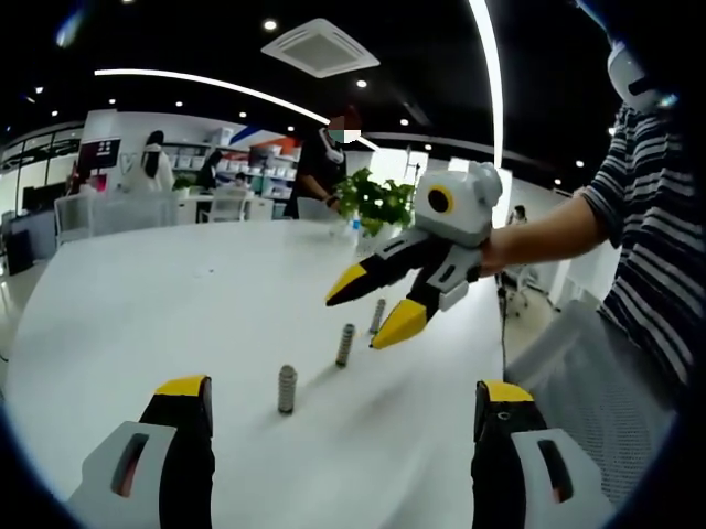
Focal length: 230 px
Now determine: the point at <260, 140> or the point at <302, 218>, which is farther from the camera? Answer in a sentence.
From the camera's viewpoint, the farther of the point at <260, 140> and the point at <302, 218> is the point at <260, 140>.

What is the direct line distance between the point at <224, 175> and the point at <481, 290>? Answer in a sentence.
In the real scene, the point at <224, 175> and the point at <481, 290> are separated by 4.94 metres, point to point.

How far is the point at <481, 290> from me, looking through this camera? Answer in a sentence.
Relative to the camera, the point at <481, 290> sits at a depth of 0.69 metres.

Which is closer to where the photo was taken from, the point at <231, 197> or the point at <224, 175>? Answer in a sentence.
Between the point at <231, 197> and the point at <224, 175>, the one that comes first in depth is the point at <231, 197>.

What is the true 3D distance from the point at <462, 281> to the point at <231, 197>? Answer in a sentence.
The distance of the point at <462, 281> from the point at <231, 197> is about 2.94 metres.

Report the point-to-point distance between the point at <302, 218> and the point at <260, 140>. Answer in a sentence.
The distance from the point at <302, 218> to the point at <260, 140> is 4.26 metres.

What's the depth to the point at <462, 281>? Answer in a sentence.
Along the camera's viewing axis, the point at <462, 281> is 0.19 metres out.

